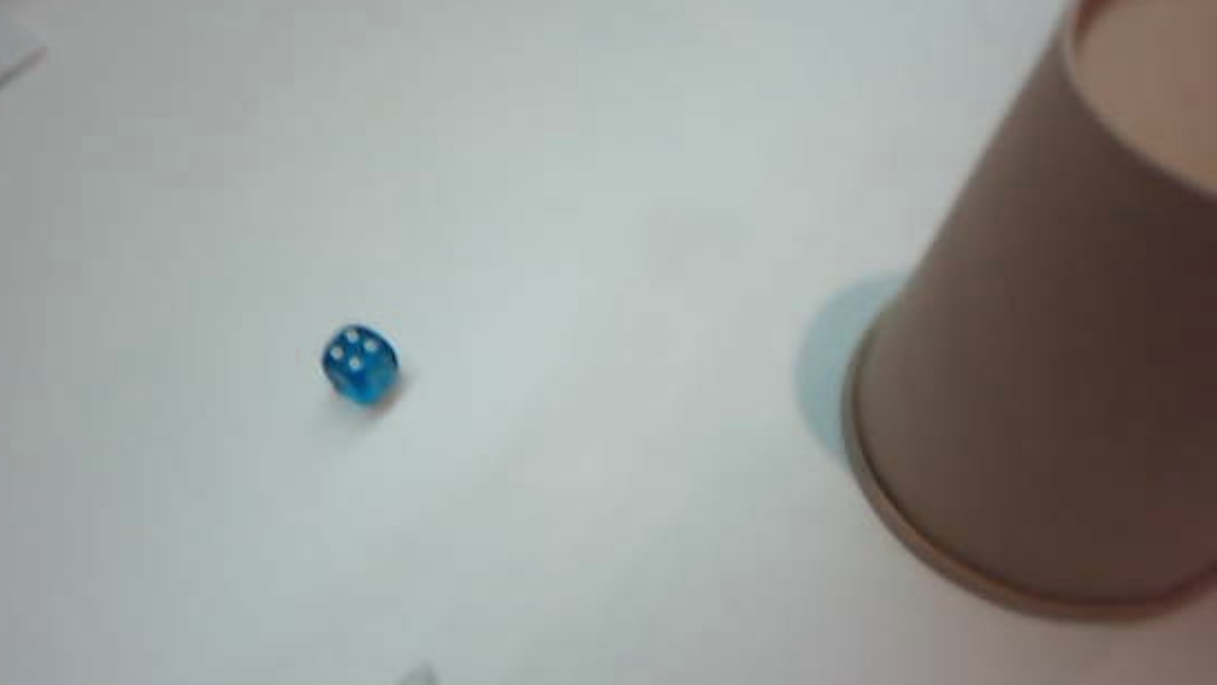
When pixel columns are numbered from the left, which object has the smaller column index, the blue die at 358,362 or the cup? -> the blue die
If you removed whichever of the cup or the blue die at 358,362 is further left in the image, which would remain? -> the cup
